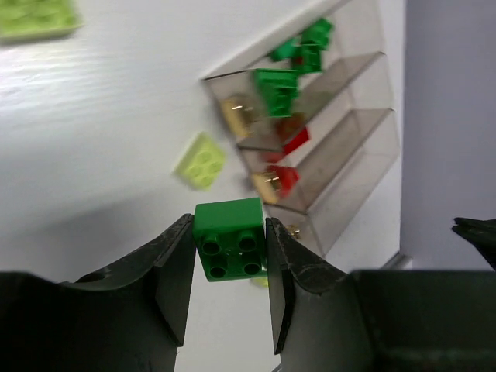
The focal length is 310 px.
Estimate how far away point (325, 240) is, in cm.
38.1
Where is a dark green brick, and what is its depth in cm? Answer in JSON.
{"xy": [230, 246], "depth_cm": 12.8}
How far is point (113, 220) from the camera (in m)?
0.254
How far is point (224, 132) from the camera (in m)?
0.313
